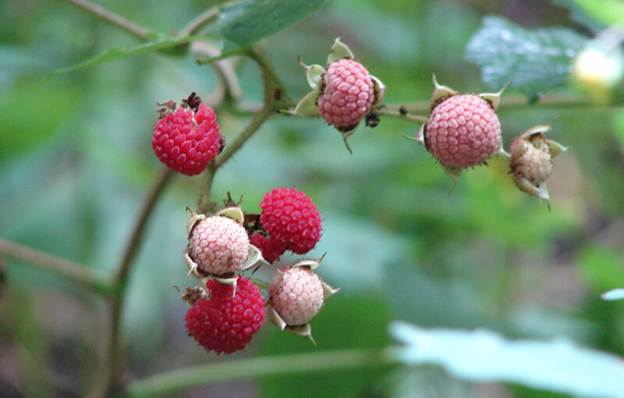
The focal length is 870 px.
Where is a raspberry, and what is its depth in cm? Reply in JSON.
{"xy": [226, 316], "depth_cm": 14.8}
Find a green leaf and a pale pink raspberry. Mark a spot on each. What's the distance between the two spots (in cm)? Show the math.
Green leaf: pixel (129, 53), depth: about 15.3 cm
Pale pink raspberry: pixel (462, 131), depth: about 15.1 cm
Difference across the image: about 6.0 cm
Depth difference = 15.3 - 15.1 = 0.2 cm
Total distance = sqrt(difference across the image^2 + depth difference^2) = sqrt(6.0^2 + 0.2^2) = 6.0 cm
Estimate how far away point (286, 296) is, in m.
0.151
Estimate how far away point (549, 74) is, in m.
0.193
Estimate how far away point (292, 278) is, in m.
0.152
